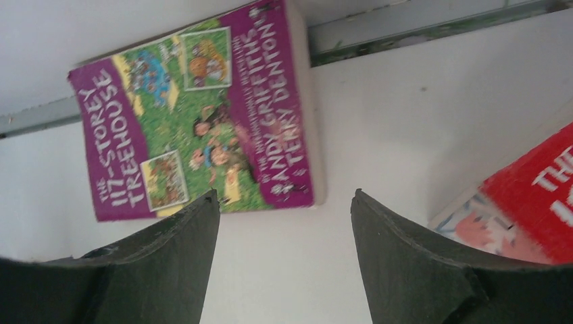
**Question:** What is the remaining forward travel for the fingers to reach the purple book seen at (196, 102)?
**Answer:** About 7.7 cm

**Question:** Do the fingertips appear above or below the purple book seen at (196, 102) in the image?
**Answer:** Below

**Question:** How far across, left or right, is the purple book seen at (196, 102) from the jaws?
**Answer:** Left: 6.2 cm

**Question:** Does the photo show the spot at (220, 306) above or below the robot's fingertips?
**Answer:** Below

